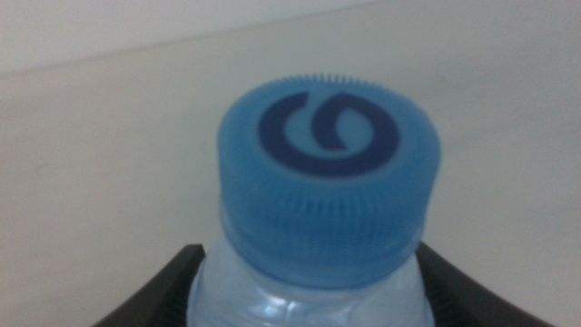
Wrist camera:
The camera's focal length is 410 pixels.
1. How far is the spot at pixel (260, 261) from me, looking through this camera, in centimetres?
30.2 cm
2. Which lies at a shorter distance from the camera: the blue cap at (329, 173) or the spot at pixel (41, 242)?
The spot at pixel (41, 242)
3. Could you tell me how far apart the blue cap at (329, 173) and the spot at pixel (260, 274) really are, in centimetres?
11.5 cm
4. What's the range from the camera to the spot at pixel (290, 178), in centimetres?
36.5 cm
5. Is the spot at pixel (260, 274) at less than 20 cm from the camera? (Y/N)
N
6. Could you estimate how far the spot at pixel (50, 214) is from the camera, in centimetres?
28.2 cm
